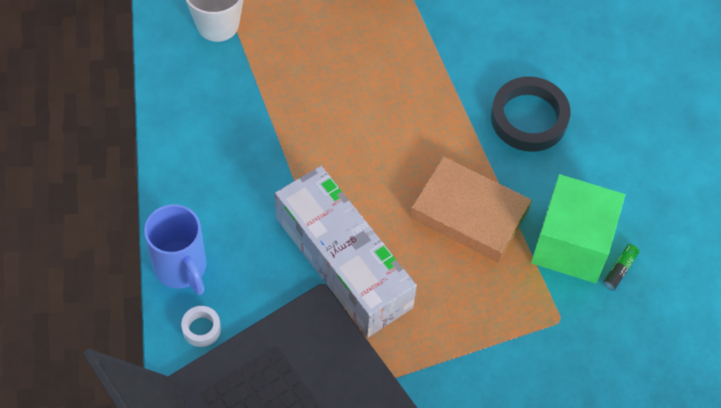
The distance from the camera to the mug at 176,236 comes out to 6 ft.
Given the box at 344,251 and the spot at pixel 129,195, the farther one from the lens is the spot at pixel 129,195.
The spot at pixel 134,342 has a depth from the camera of 9 ft.
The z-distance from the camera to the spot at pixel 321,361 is 6 ft.
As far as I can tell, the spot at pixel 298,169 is 6 ft from the camera.
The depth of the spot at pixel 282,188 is 6 ft.
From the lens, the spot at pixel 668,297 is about 6 ft away.
